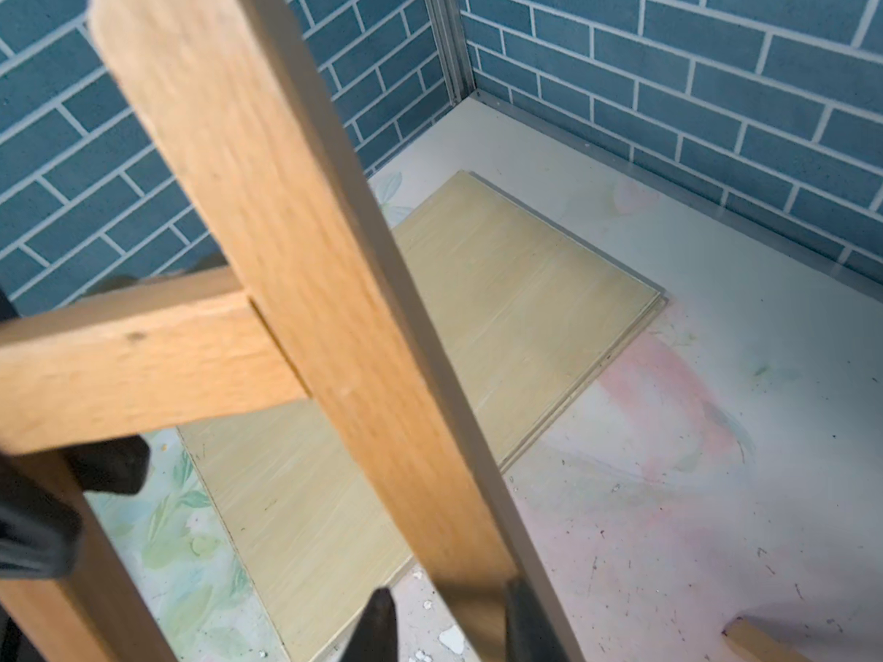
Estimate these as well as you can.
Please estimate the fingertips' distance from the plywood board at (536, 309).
Something like 441 millimeters.
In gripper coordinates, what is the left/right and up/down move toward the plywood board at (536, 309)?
Move the gripper 100 millimeters to the right and 131 millimeters down.
